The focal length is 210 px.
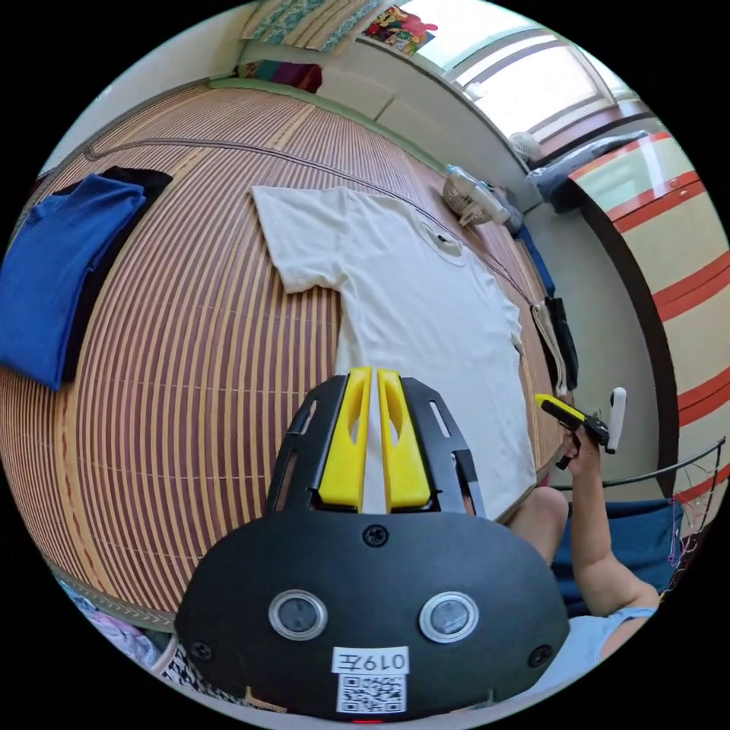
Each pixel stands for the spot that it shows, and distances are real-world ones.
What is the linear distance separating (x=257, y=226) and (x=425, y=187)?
0.724 meters

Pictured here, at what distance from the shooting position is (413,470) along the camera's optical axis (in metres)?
0.069

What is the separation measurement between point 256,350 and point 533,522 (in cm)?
79.6

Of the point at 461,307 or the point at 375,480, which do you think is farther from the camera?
the point at 461,307

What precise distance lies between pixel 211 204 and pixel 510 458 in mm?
733

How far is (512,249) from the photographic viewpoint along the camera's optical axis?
1.035 metres

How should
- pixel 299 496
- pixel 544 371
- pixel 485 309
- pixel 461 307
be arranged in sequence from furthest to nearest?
pixel 544 371 > pixel 485 309 > pixel 461 307 > pixel 299 496

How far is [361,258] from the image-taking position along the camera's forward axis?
285 millimetres

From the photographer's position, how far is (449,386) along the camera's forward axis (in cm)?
33.2

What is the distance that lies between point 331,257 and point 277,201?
13.9cm

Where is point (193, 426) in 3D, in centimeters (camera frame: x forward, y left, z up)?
(14.5, 14.9, -4.7)

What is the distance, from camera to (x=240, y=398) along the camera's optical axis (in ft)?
0.576

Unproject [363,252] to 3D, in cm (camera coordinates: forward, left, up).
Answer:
(29.1, 0.5, 17.7)

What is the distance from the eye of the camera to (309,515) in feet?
0.162

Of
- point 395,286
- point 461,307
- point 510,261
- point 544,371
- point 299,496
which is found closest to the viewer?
point 299,496

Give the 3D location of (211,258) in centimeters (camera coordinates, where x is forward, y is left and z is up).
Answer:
(18.2, 17.4, 12.5)

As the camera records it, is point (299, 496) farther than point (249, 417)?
No

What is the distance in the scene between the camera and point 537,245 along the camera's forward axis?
127.9 cm

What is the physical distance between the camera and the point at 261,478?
16.8 cm

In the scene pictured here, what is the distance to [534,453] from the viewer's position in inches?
19.35

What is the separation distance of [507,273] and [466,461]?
1025 mm

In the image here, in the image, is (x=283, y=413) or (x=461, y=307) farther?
(x=461, y=307)

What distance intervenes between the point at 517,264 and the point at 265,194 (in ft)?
4.354
